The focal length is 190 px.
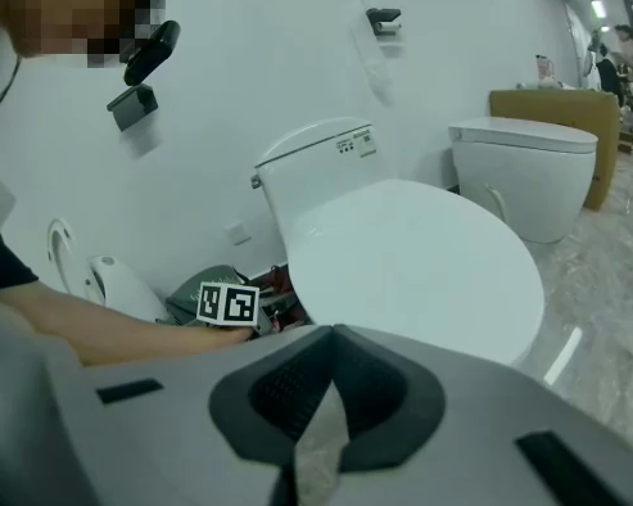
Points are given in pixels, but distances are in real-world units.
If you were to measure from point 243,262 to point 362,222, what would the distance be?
0.772 metres

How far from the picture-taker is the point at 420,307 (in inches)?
7.61

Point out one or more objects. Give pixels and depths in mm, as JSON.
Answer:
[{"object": "toilet lid", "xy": [408, 262], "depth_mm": 247}]

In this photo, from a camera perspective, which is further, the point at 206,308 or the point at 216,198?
the point at 216,198

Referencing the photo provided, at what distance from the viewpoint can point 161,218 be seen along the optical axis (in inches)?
30.13

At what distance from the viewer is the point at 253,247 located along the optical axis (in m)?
0.939

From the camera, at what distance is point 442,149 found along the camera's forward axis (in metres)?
0.904

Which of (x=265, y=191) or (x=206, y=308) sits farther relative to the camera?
(x=265, y=191)

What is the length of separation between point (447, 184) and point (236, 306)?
4.305ft

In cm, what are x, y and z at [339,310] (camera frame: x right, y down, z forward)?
(2.7, 7.0, 23.3)

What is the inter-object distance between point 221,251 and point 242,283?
29.4 cm

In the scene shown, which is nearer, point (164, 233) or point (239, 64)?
point (239, 64)

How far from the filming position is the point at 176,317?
705 mm

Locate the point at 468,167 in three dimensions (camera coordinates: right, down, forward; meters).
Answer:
(0.763, -0.415, 0.751)

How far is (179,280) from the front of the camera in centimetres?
92.8

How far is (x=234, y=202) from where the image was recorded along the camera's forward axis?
81.7cm

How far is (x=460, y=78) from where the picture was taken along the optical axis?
0.686 metres

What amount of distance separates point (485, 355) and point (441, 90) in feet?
4.141
